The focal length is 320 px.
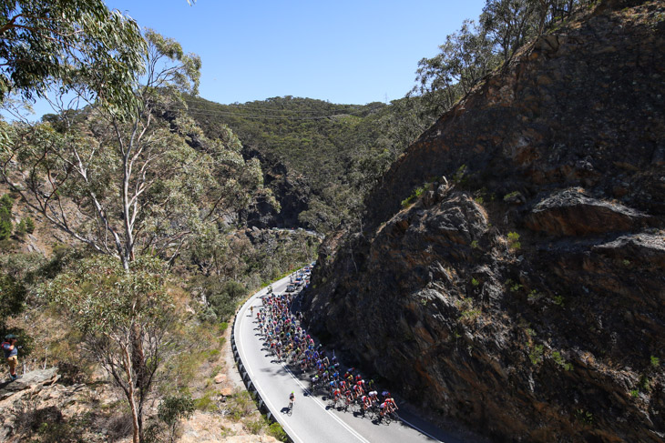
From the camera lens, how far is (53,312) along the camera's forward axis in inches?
392

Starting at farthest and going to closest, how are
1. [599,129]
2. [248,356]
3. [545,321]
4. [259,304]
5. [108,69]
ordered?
[259,304] → [248,356] → [599,129] → [545,321] → [108,69]

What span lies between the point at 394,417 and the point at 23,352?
14.6 metres

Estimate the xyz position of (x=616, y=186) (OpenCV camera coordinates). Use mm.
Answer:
(11390, -1426, 12836)

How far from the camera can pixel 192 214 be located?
1523 cm

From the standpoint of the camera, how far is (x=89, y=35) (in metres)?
6.40

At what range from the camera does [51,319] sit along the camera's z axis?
13.7 metres

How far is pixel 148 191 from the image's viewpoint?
15859mm

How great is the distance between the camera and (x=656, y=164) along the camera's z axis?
12383 millimetres

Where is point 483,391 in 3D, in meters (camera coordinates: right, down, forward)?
(6.14, 6.94, 13.02)

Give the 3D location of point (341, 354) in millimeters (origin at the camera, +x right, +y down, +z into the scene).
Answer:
(583, 8962, 21547)

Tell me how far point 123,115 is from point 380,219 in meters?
19.5

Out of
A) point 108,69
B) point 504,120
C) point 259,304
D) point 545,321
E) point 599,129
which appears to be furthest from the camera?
point 259,304

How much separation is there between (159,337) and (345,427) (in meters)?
9.14

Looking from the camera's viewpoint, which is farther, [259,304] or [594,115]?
[259,304]

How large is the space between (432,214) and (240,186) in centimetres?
1089

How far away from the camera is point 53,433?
31.2 feet

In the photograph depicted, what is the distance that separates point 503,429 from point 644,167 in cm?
1165

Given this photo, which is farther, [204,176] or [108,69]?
[204,176]

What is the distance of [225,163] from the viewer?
18.2m

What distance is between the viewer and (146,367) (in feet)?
33.9

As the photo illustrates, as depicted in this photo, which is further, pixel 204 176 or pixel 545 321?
pixel 204 176

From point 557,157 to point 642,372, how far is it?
30.3 feet
